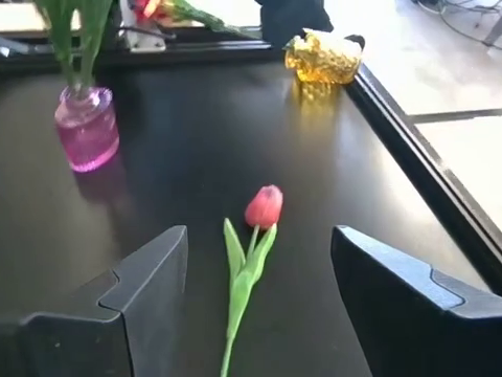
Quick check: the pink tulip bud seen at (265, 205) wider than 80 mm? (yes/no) No
